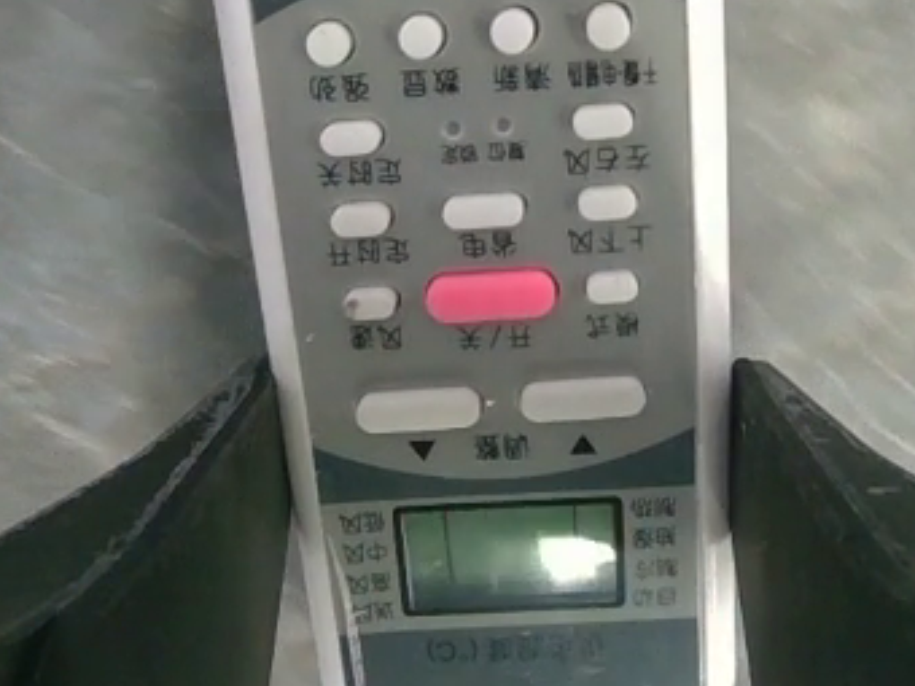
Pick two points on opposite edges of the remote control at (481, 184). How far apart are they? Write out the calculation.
True size ~ 5.2 cm
Endpoints: (246, 201), (724, 167)
Size in pixels = sqrt((724 - 246)**2 + (201 - 167)**2) = 479 px
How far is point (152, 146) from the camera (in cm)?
14.2
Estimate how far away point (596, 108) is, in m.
0.124
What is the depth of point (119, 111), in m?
0.140
